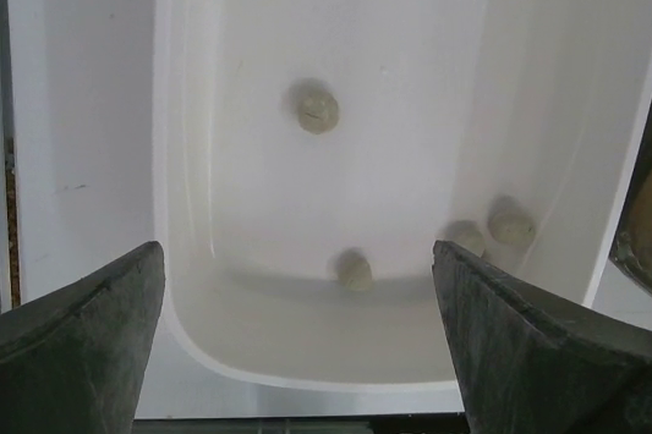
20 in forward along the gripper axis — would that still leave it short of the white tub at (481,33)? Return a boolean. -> False
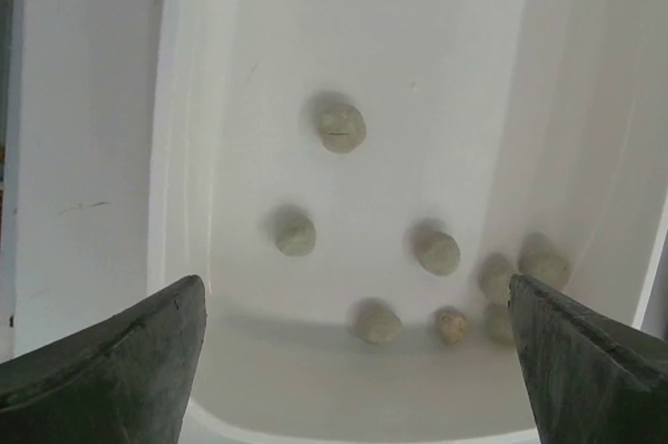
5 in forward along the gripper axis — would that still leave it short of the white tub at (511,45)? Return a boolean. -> True
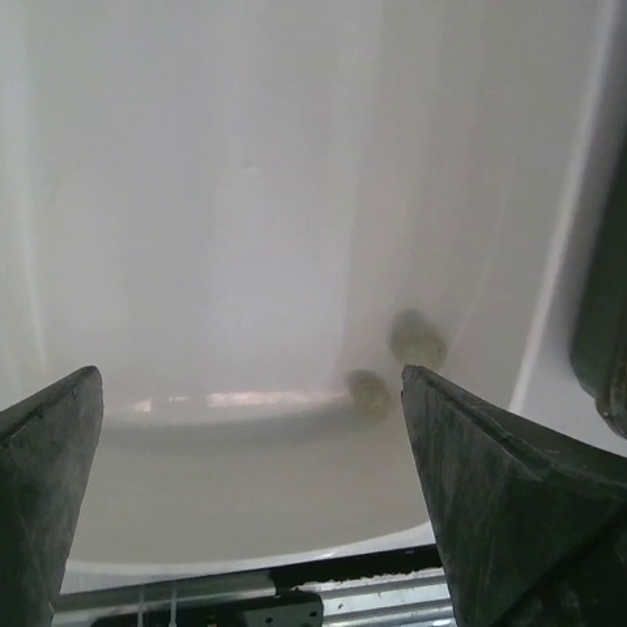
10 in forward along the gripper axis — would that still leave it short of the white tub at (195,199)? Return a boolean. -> False
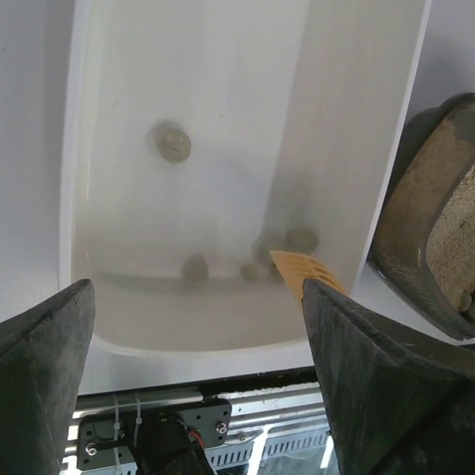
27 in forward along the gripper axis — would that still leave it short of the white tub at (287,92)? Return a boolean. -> False
